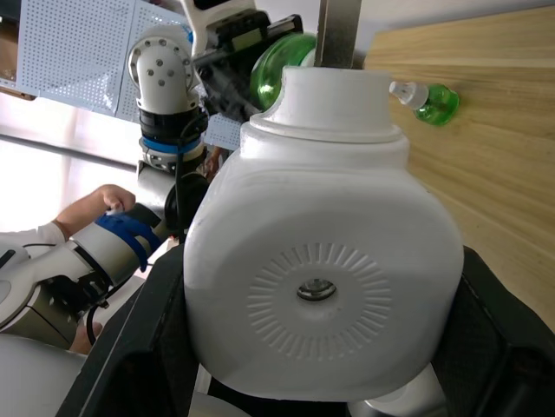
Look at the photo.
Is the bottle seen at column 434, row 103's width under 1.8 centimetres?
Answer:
no
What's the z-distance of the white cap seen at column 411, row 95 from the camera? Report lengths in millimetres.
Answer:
about 388 millimetres
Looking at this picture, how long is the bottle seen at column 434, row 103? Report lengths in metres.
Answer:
about 0.064 metres
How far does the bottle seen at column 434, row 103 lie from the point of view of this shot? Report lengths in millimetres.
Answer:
about 390 millimetres
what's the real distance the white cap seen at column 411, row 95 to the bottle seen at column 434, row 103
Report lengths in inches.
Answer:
about 1.2 inches
